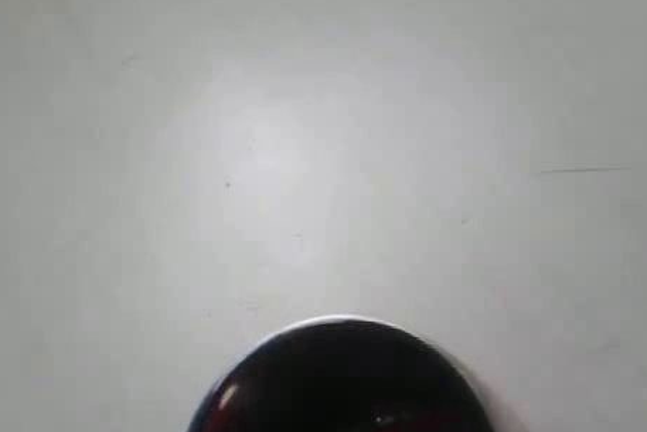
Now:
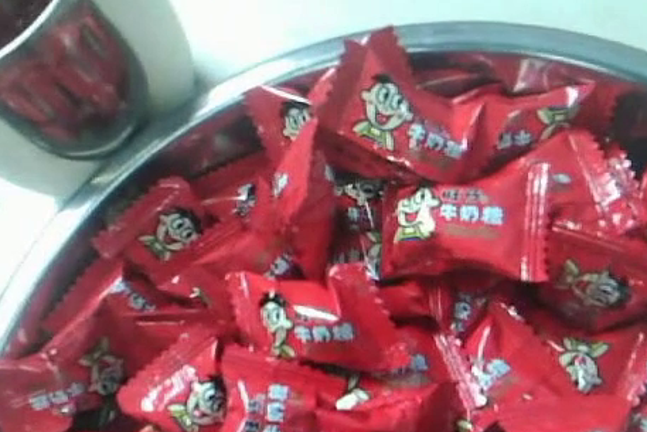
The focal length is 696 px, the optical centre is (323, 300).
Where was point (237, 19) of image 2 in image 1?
[591, 413]
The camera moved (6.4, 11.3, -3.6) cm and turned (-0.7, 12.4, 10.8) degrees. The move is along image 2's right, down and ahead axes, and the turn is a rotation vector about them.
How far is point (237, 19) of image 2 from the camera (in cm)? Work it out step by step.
Same point in image 1: (591, 413)
Lens distortion: small
Corrected for the turn = (591, 413) rotated by (0.7, -12.4, -10.8) degrees = (444, 363)
Shift in y = 363 - 19 = 344 px
Pixels from centre = 363 - 300 = 63 px
Depth = (focal length · move down - pixels from centre · move ahead) / shift = (696 · 11.3 - 63 · (-3.6)) / 344 = (7864.8 - (-226.8)) / 344 = 8091.6 / 344 = 23.5 cm
